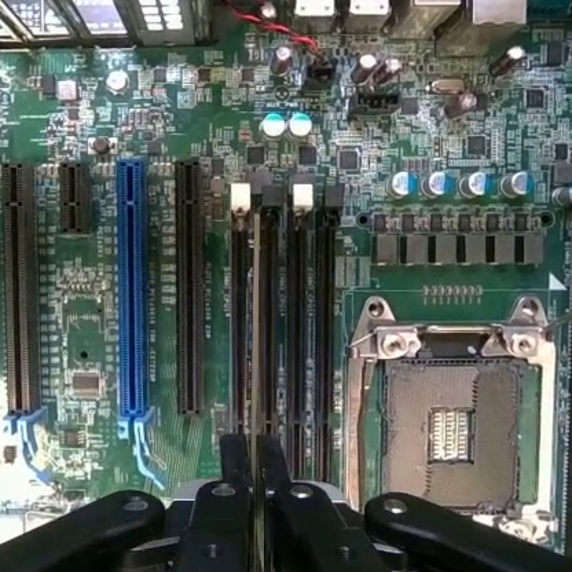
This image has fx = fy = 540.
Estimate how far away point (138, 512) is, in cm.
9.7
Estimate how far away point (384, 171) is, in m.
0.195
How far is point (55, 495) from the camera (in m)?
0.204
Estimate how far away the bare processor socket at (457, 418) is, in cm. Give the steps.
True span ≈ 7.6 cm
Endpoints: (348, 418), (554, 418)
Span in the image = 554 − 348 = 206 px
Depth = focal length × true span / span in the image = 540 × 7.6 / 206 = 19.9 cm
